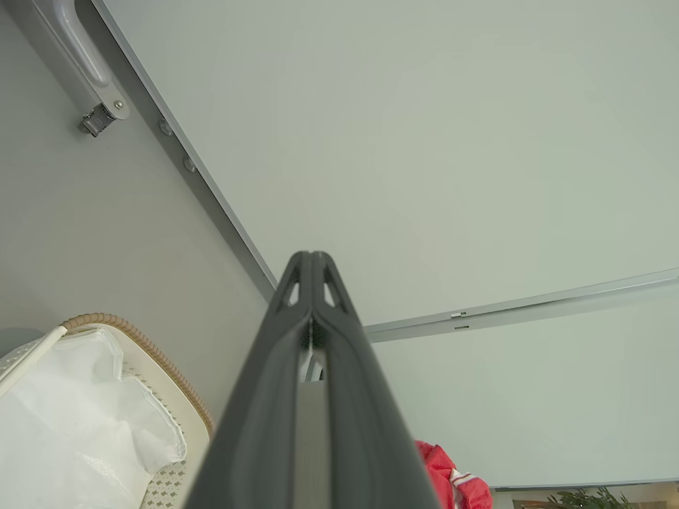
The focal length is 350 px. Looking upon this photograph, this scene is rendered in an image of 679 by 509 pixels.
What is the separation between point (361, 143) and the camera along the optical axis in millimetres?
651

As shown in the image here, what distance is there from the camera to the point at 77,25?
447mm

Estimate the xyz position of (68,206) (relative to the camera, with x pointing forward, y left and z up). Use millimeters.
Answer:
(481, 417, 75)

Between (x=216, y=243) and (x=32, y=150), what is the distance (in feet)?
1.344

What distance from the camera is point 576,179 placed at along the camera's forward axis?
25.82 inches

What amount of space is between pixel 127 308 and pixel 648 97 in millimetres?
902

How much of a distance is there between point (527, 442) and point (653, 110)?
1028 millimetres

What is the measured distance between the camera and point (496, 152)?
0.641 meters

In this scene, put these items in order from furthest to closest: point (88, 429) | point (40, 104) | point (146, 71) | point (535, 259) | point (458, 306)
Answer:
point (458, 306) → point (535, 259) → point (146, 71) → point (40, 104) → point (88, 429)

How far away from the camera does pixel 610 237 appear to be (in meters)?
0.720

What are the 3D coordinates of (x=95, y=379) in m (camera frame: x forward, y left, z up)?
(0.397, 0.303, -0.158)

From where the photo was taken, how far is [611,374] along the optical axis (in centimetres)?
94.6

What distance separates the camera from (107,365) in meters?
0.392

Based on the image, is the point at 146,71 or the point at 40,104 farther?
the point at 146,71

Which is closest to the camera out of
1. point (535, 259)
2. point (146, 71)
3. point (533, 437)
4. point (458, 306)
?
point (146, 71)

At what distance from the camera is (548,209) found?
0.698 m

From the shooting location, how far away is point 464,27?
0.530 meters

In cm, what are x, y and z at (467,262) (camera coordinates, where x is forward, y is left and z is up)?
(79.1, -28.0, -1.7)

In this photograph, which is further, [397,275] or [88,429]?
[397,275]

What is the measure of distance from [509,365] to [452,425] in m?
0.328

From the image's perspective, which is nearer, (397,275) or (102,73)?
(102,73)

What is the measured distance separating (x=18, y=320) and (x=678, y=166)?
103.9cm

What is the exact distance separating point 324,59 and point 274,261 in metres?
0.458
